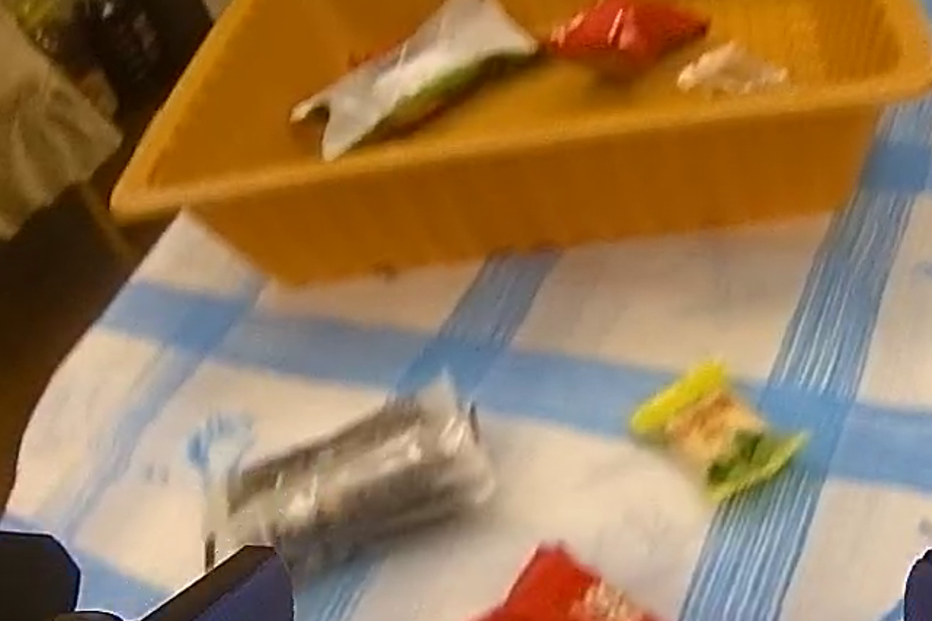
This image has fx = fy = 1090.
**Question:** If a tape measure were stretched from the dark packet near 354,483 to the yellow-green candy near 720,432, which way would it unroll in the image, left or right? Answer in JSON.
**Answer:** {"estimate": "right"}

**Question:** In a smallest-to-largest lineup, would putting the dark packet near 354,483 before the tray near 499,183 be a mistake? Answer in JSON.
**Answer:** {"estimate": "no"}

**Question:** If the arm's fingers were set just wide enough for the tray near 499,183, would they be too narrow for the yellow-green candy near 720,432? Answer in JSON.
**Answer:** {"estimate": "no"}

**Question:** Say someone nudges the yellow-green candy near 720,432 straight toward the middle of the picture. Would it slide right or left? Answer in JSON.
**Answer:** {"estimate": "left"}

